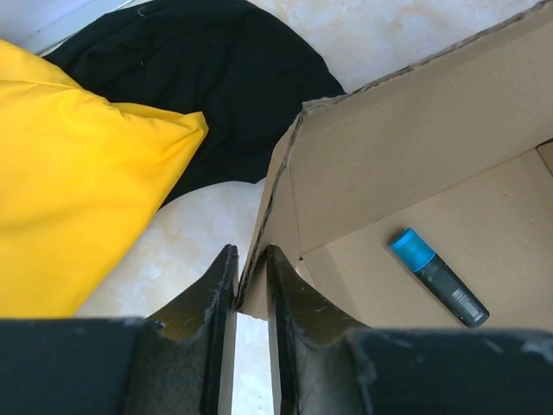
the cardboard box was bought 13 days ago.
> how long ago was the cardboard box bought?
13 days ago
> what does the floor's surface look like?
it's pale with a mottled, cloudy beige pattern.
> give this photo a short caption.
gripper at the edge of a cardboard box
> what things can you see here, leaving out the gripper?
cardboard box, small tube with a cap, yellow fabric, black fabric
> Give me the range from the camera to the black cloth located at (217, 78). (in millimetres)
355 millimetres
